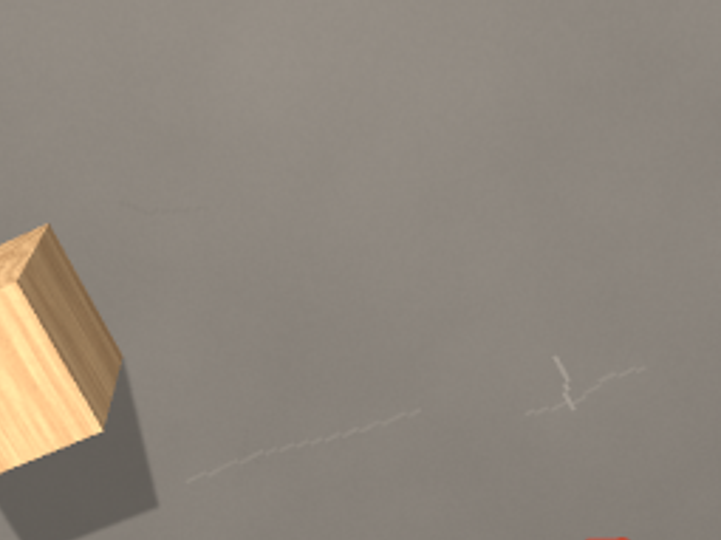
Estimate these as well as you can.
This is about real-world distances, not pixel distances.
> Based on this photo, what's the distance between pixel column 532, row 428 and pixel column 4, row 29?
roughly 10.4 centimetres
> Do you think pixel column 4, row 29 or pixel column 657, row 351 is closer to the camera?
pixel column 4, row 29
> What's the distance to pixel column 532, row 428 from the camera position?
roughly 18.5 centimetres
> what's the real distance pixel column 657, row 351 to pixel column 388, row 366
roughly 4.3 centimetres
> How far is pixel column 388, row 366 from me, looking through this camera?
roughly 17.9 centimetres
